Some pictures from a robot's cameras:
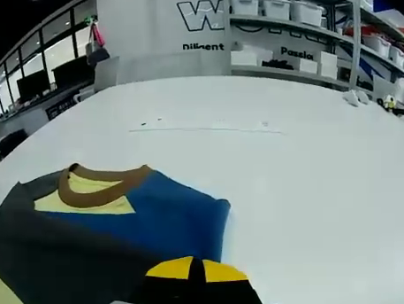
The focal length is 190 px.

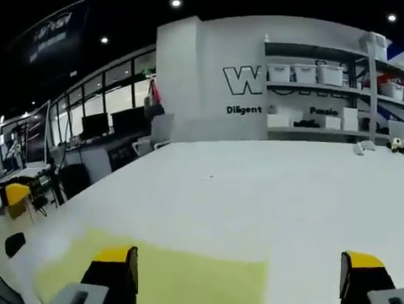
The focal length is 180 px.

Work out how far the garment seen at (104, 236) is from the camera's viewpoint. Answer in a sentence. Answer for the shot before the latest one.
I'd say 133 millimeters.
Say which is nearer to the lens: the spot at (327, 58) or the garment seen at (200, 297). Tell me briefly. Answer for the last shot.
Should be the garment seen at (200, 297).
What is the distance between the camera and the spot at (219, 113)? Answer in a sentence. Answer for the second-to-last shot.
The spot at (219, 113) sits about 381 millimeters away.
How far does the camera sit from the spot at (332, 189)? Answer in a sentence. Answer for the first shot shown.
It's about 177 millimeters away.
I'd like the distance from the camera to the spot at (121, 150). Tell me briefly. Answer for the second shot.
About 2240 millimeters.
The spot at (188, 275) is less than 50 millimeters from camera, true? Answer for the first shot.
No
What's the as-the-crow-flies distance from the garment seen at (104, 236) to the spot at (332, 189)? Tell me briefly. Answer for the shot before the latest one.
Straight line: 244 millimeters.
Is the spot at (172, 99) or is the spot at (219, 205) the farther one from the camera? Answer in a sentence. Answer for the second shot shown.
My answer is the spot at (172, 99).
